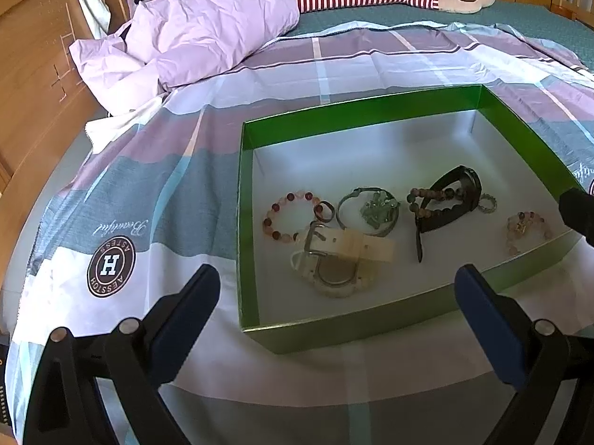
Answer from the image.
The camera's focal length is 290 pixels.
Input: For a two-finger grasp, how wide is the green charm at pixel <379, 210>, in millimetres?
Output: Around 29 mm, I'd say.
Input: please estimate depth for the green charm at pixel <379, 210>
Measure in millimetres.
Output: About 266 mm.
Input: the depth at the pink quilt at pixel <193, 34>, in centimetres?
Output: Close to 48.7 cm.
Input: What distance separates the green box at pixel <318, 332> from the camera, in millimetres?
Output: Close to 155 mm.
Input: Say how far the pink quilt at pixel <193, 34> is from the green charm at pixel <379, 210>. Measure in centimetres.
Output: It's about 52.0 cm.
